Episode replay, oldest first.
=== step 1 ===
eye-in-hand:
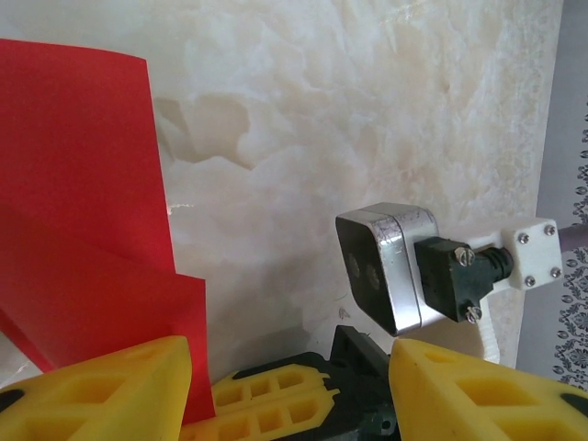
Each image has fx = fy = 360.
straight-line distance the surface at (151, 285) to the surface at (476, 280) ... 0.089 m.
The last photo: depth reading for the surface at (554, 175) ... 0.556 m.
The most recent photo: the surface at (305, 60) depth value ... 0.165 m.
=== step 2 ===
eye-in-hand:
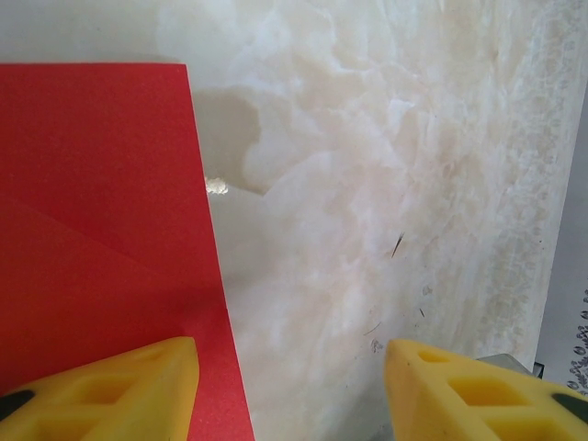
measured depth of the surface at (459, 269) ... 0.236 m.
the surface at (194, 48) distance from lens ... 0.084 m.
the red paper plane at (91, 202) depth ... 0.073 m.
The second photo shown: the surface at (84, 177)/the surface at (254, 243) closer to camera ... The surface at (84, 177).
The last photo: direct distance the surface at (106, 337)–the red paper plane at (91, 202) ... 0.030 m.
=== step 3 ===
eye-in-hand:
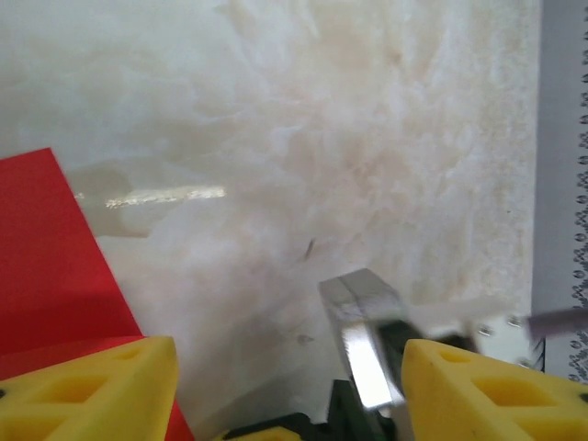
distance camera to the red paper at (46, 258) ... 0.111 m.
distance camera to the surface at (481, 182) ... 0.365 m.
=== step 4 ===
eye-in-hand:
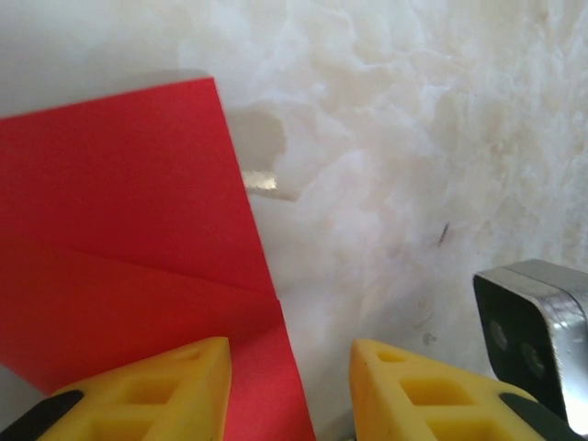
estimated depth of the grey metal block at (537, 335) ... 0.093 m.
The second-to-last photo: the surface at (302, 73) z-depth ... 0.182 m.
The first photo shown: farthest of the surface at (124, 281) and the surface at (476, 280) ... The surface at (476, 280).
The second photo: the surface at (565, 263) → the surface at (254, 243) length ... 0.610 m.
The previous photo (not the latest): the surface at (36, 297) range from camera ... 0.110 m.
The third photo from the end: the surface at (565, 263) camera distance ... 0.539 m.
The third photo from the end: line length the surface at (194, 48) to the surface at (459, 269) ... 0.215 m.
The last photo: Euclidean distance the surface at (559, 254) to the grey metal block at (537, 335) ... 0.225 m.
